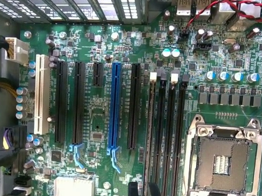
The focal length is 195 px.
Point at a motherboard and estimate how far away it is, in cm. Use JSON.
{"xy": [93, 127], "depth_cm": 21.8}
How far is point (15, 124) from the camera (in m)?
0.226
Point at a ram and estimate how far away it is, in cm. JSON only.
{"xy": [146, 142], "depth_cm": 21.1}
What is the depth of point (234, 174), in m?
0.202
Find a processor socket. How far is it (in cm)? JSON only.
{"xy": [221, 164], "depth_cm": 20.3}
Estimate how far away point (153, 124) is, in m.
0.207
